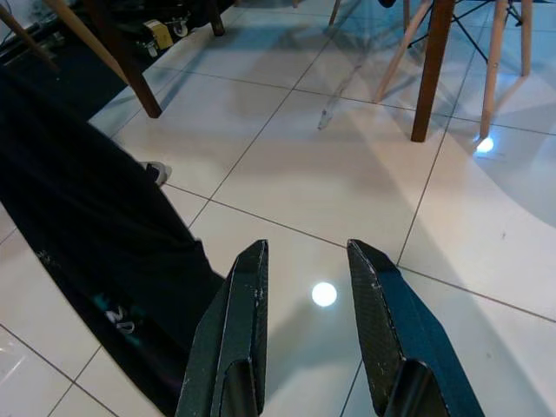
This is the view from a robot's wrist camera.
Query: The surface at <487, 286> vs the surface at <380, 129>, which is nearer the lens?
Result: surface at <487, 286>
Query: Which one is more distant from the lens: the surface at <384, 372> or the surface at <491, 230>?
Result: surface at <491, 230>
Query: Depth reading at the surface at <404, 266>, in inches? Digits only.
Result: 32.9
Query: depth from camera for the surface at <382, 379>
Use inches. Digits only.
Result: 3.0
Query: Tell me the distance from the viewpoint to the surface at <392, 324>. Use inches. Digits only.
Result: 2.9
